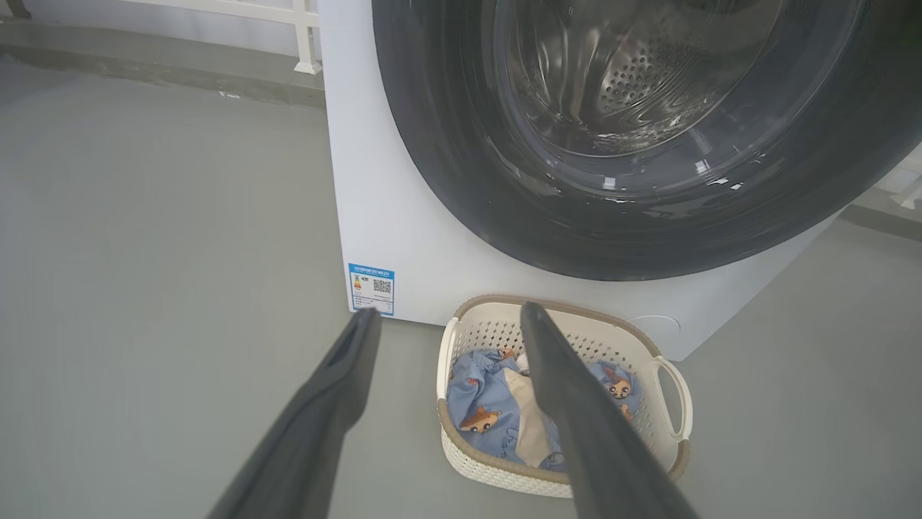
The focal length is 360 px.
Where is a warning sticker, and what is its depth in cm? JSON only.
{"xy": [369, 280], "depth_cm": 51.6}
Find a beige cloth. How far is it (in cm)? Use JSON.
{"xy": [533, 447], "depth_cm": 44.3}
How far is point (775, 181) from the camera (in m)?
0.33
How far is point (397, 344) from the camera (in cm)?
57.2
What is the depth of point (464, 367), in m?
0.47
